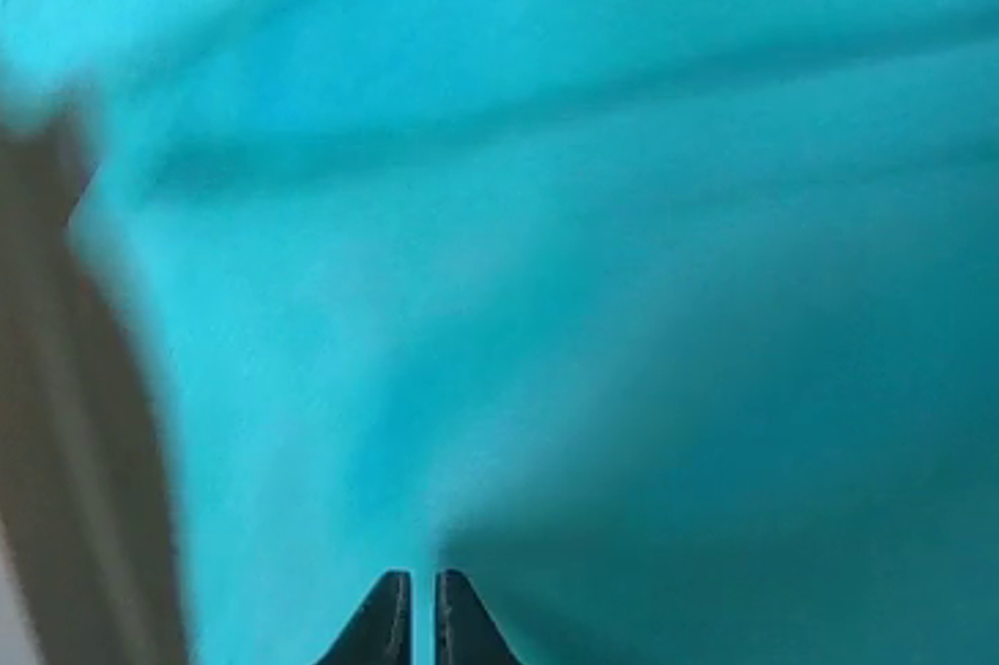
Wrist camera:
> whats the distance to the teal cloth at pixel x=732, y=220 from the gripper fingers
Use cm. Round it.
7
